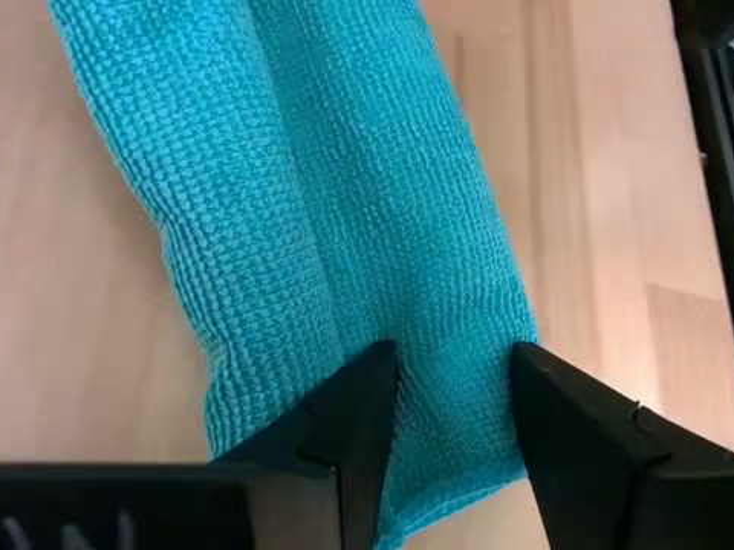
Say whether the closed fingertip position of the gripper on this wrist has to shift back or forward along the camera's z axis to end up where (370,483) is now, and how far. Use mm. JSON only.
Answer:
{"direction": "back", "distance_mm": 34}

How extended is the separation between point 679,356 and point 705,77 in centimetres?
14.1

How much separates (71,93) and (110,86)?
0.050 feet

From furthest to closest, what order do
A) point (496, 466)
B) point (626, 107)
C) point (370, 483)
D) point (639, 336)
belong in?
point (626, 107)
point (639, 336)
point (496, 466)
point (370, 483)

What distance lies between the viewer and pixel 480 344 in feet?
0.356

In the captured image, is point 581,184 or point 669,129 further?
point 669,129

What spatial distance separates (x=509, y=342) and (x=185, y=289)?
6.9 cm

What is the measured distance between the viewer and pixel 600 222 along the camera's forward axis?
0.150m

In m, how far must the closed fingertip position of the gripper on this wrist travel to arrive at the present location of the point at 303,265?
0.040

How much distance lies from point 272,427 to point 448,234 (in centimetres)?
6.4

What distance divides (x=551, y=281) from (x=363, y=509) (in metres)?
0.091

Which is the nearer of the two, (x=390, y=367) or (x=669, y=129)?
(x=390, y=367)

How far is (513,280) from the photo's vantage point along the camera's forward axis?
115mm

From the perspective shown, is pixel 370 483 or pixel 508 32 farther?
pixel 508 32

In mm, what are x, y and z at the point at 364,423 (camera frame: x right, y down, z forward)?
(0, 21, 70)

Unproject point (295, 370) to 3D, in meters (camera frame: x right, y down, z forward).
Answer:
(-0.014, 0.020, 0.103)

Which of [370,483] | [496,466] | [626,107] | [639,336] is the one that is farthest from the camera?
[626,107]

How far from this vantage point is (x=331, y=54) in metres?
0.121

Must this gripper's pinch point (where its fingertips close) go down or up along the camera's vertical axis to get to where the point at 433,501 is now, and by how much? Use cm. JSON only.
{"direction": "down", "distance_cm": 2.7}

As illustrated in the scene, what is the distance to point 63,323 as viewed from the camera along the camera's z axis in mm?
97

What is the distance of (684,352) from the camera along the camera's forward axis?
5.79 inches

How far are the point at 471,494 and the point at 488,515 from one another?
0.054 ft

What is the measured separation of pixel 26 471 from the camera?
0.123ft

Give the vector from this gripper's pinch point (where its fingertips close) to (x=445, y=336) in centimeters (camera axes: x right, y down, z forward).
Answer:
(-0.1, -0.6, 0.2)

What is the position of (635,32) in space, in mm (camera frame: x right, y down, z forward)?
(111, -100, 196)

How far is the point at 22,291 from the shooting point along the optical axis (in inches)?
3.79

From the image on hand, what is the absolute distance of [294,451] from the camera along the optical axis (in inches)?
2.40
